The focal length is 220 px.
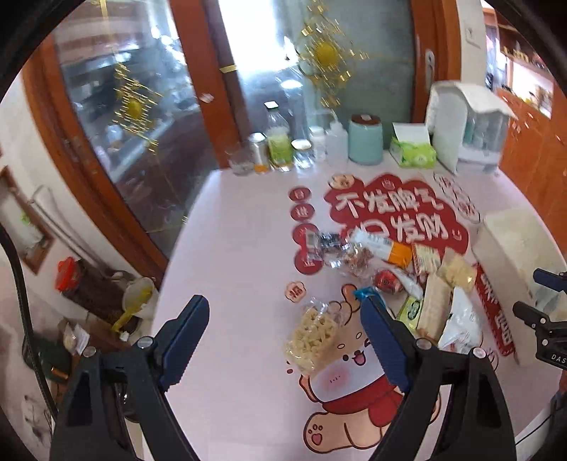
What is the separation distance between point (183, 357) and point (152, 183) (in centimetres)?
88.7

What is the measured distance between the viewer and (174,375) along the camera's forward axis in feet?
0.216

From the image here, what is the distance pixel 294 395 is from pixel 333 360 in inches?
3.04

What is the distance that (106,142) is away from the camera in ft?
1.892

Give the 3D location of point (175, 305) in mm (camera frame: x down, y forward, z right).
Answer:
(130, 381, -211)

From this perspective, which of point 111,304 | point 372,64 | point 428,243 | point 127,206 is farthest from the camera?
point 111,304

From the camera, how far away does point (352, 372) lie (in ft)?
0.856

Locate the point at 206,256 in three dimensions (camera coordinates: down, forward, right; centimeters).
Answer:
(3.6, 45.1, -16.3)

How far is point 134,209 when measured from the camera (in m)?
0.852

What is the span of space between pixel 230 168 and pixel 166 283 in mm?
431

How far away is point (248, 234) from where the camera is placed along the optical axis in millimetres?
473

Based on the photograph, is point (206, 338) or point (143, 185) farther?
point (143, 185)

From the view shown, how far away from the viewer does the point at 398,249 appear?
359 millimetres

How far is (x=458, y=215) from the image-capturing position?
403 millimetres

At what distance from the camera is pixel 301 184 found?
0.560 meters

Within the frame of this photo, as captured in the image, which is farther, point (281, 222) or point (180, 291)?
point (281, 222)

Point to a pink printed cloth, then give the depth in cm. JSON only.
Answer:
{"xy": [241, 248], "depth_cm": 45.1}

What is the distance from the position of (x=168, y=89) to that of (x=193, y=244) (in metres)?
0.506
